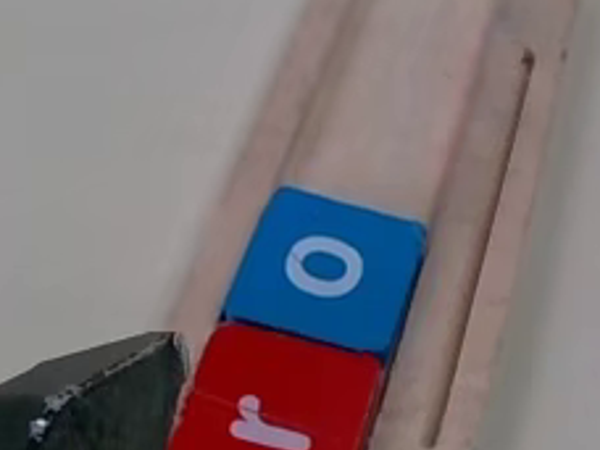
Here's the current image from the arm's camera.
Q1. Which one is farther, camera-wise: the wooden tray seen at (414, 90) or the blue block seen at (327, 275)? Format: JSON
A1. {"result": "wooden tray"}

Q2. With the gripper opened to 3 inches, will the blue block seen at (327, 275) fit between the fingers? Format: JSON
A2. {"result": true}

